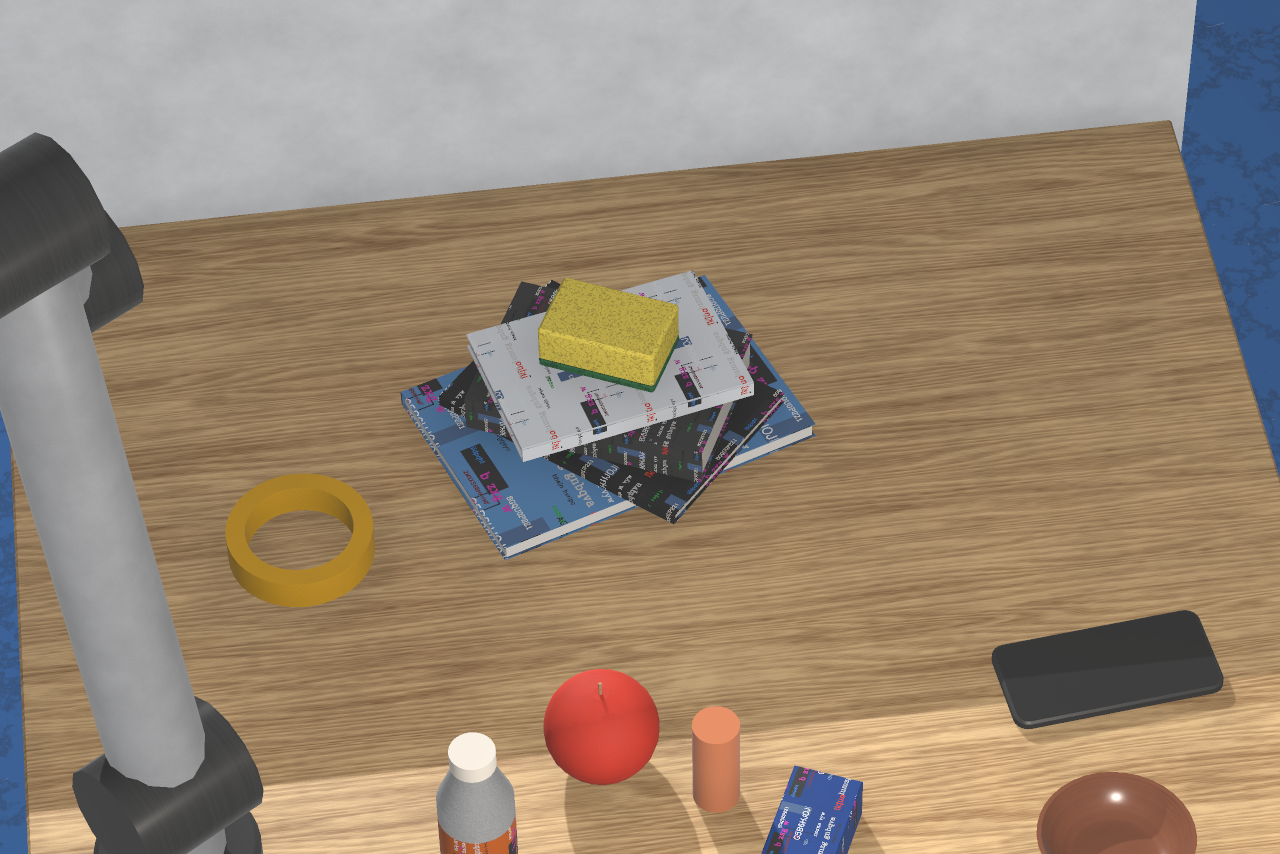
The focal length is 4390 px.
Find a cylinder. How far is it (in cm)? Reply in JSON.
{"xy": [716, 759], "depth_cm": 287.5}
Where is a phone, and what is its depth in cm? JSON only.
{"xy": [1107, 669], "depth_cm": 298.4}
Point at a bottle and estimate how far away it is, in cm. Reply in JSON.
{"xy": [475, 801], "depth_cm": 276.8}
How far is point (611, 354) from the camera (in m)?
3.069
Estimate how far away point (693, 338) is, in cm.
311.9
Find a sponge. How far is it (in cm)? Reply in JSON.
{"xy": [608, 334], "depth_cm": 307.3}
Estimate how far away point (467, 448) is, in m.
3.123
